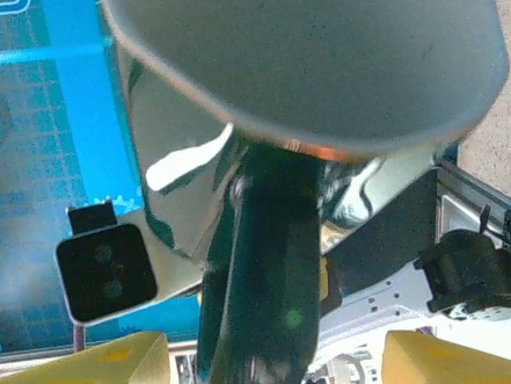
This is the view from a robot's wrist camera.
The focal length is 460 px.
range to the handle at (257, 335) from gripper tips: 21 mm.
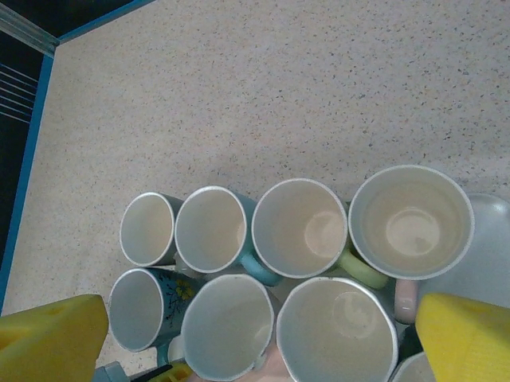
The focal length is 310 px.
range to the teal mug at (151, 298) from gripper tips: 285 mm.
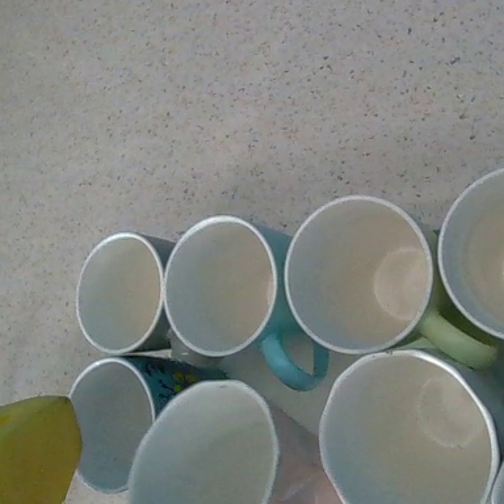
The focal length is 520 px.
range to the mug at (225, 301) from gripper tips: 249 mm.
